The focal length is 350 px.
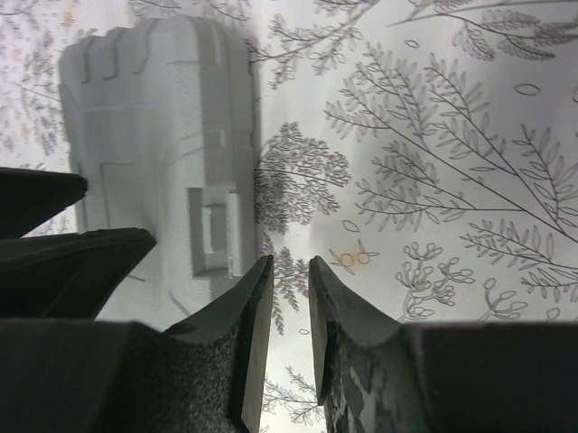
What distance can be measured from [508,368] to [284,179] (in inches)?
6.47

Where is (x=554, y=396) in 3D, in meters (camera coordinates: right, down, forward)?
(0.022, 0.015, 0.030)

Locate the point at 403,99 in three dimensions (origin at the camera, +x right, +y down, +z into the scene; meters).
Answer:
(0.048, -0.052, 0.151)

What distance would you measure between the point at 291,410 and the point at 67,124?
0.220m

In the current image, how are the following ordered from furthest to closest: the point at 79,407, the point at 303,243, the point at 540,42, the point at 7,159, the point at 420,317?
the point at 7,159 > the point at 303,243 > the point at 420,317 > the point at 540,42 > the point at 79,407

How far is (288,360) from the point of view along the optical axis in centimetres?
21.2

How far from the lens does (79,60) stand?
0.188m

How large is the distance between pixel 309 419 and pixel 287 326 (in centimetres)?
5.9

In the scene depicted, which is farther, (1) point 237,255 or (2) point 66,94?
(2) point 66,94

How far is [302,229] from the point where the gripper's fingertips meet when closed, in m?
0.043

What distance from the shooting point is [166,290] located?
182 millimetres

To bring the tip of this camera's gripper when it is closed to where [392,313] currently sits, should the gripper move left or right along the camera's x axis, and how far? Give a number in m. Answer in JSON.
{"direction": "right", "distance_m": 0.049}

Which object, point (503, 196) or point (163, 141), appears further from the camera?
point (163, 141)

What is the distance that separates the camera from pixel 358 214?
171 millimetres

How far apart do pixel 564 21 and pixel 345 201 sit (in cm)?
10.4

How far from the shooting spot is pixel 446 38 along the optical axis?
0.453ft

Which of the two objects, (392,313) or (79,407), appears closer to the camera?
(79,407)

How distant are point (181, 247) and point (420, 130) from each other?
0.399 ft

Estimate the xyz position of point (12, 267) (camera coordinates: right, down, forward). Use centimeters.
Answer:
(-9.6, 1.6, 11.9)

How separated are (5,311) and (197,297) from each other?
0.074m

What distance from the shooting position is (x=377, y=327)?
74 mm

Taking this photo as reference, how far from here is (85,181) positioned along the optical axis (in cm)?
20.5

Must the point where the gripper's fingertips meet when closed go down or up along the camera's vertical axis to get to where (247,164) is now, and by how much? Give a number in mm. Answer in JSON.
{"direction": "up", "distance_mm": 48}

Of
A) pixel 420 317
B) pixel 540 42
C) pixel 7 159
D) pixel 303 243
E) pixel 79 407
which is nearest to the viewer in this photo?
pixel 79 407

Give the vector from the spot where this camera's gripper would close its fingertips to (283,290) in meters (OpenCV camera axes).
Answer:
(-0.005, 0.021, 0.055)

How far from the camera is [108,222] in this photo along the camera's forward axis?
0.199 m

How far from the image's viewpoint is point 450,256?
0.152 m
